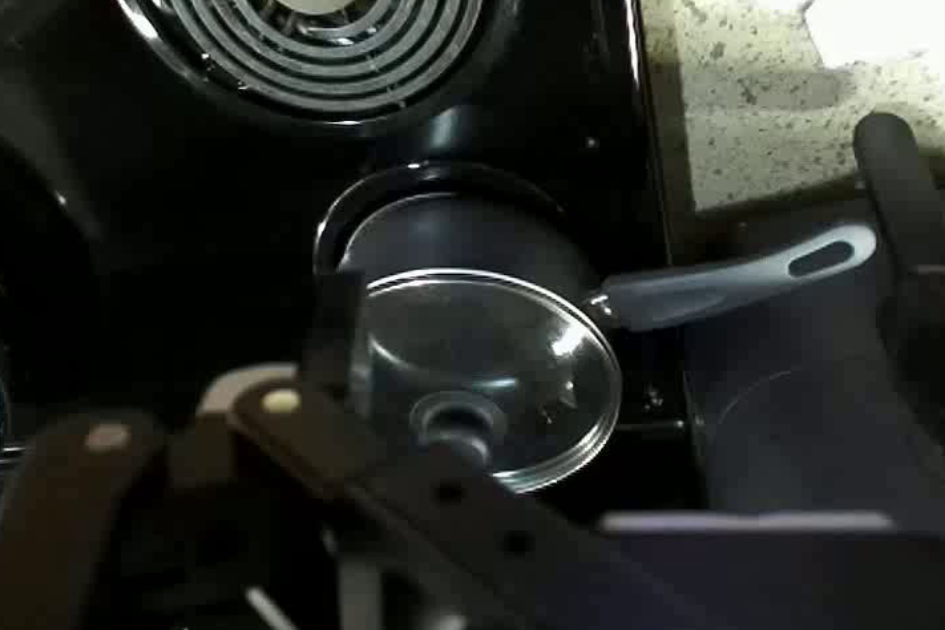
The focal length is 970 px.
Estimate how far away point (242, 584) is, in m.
0.12
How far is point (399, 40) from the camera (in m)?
0.54
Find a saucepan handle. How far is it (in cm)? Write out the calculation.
Location: (647, 299)
Edge pixels: (593, 313), (874, 248)
Apparent size = √((874 − 593)² + (313 − 248)²) = 288 px
Physical size ≈ 15.2 cm
Depth = focal length × physical size / apparent size = 970 × 15.2 / 288 = 51.2 cm
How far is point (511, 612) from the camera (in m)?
0.08
